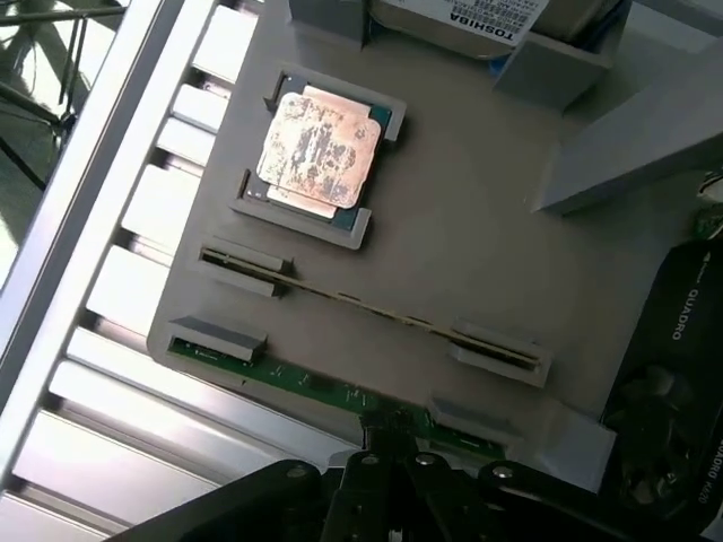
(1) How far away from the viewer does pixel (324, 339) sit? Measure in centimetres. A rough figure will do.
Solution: 19 cm
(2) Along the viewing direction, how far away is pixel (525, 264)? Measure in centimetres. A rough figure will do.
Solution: 19 cm
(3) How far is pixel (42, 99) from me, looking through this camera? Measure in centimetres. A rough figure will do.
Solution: 102 cm
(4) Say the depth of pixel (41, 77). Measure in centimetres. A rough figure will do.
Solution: 102 cm
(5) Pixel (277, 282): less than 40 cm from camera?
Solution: yes
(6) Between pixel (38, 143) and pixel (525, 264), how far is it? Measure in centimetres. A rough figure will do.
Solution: 120 cm
